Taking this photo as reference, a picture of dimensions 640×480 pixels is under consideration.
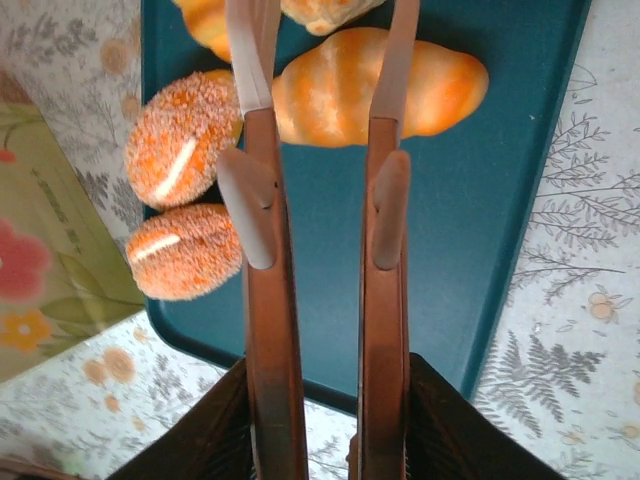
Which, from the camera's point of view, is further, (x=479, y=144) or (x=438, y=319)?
(x=438, y=319)

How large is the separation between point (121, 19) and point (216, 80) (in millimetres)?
124

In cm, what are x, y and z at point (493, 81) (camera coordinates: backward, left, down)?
(-21.0, -9.4, -8.8)

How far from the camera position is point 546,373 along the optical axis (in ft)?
0.79

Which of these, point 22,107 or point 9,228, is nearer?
point 9,228

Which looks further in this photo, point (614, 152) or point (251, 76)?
point (614, 152)

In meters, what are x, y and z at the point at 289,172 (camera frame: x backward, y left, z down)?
(-0.264, 0.022, -0.048)

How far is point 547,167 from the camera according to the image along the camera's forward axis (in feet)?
0.70

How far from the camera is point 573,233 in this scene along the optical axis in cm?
21.8

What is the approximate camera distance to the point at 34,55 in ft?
1.09

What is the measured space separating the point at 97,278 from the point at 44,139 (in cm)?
13.1

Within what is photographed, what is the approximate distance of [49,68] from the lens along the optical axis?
12.92 inches

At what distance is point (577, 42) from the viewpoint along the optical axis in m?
0.19

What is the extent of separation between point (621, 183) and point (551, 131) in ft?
0.16

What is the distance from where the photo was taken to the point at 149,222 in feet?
0.84

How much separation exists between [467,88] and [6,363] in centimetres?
32.0

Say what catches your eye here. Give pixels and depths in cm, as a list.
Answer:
- striped roll [440,84]: 19.3 cm
- ovals [179,125]: 23.1 cm

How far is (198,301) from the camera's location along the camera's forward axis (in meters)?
0.32
